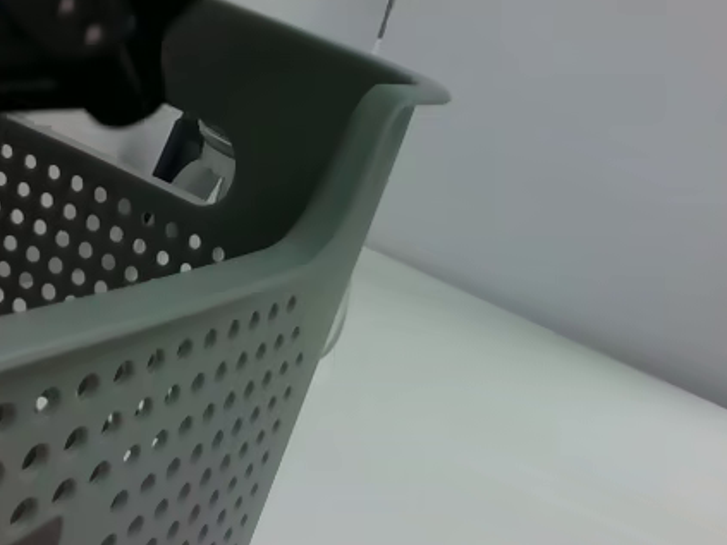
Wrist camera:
Query: Next, the distance between the spot at (667, 69) and the spot at (337, 428). I need it in centimetres. Format: JSON
Result: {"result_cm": 41.5}
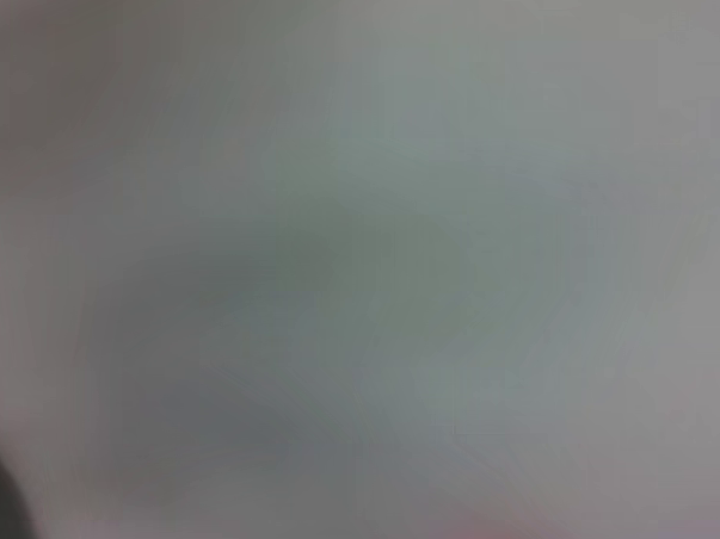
Query: Next, the distance between the spot at (659, 118) and the spot at (381, 274). I need it in centimetres. Format: JSON
Result: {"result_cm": 8.2}
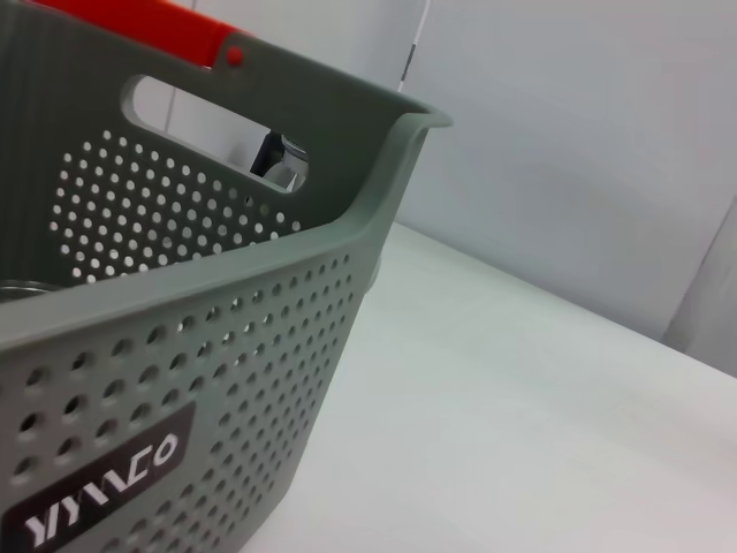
Query: Next, the distance between the spot at (343, 507) and the spot at (428, 61). I need it in centimetres. Format: JSON
Result: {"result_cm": 60.5}
